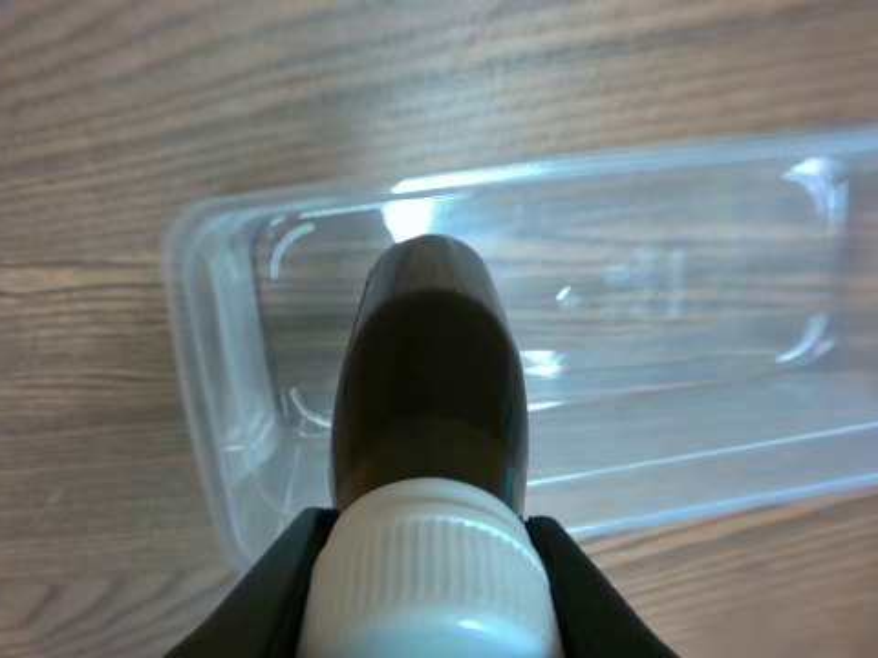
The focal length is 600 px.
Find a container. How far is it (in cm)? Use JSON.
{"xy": [756, 282], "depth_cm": 31.0}
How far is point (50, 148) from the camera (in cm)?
25.2
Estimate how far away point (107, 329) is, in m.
0.27
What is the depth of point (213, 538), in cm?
30.3
